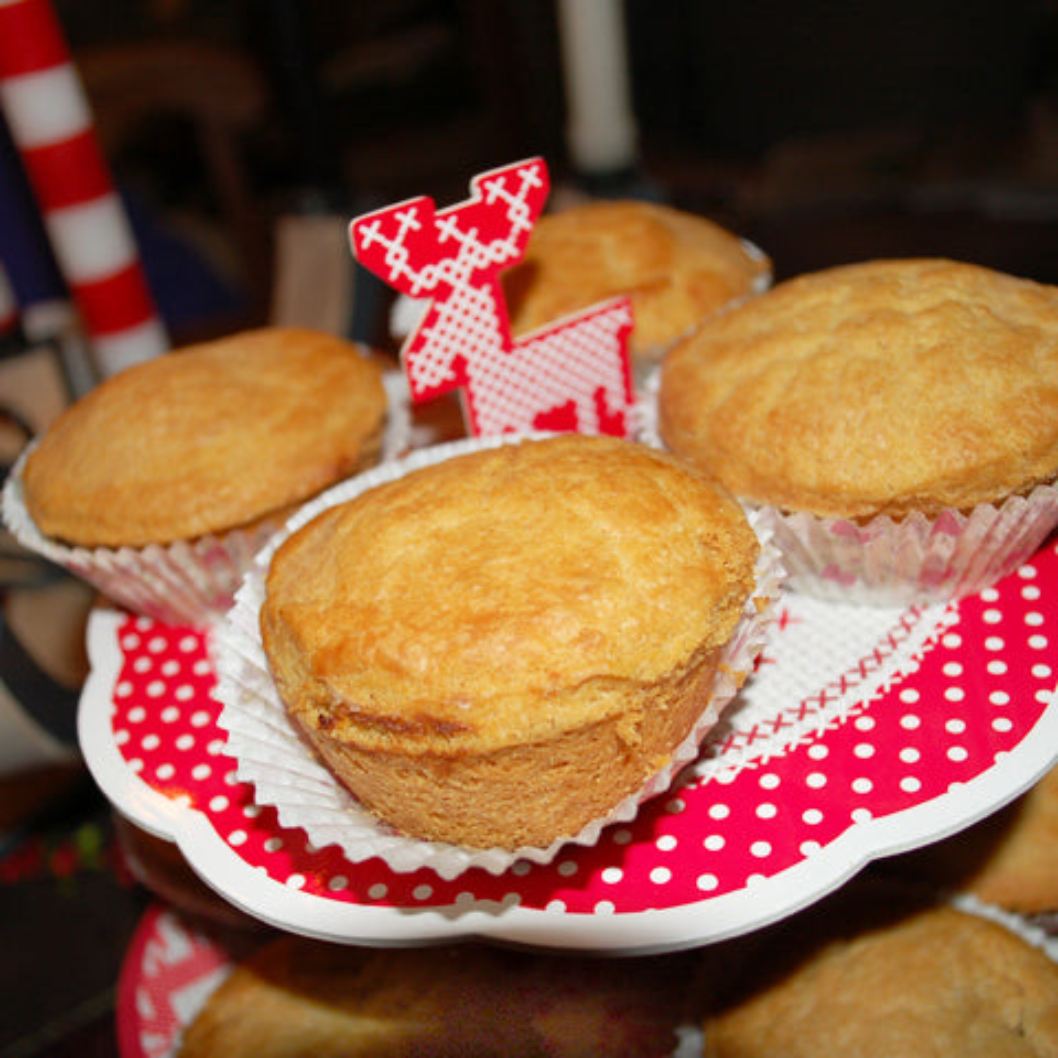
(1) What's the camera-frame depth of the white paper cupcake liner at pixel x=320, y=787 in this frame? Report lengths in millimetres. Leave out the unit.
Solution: 228
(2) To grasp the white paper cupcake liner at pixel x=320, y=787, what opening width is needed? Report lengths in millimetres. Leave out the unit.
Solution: 75
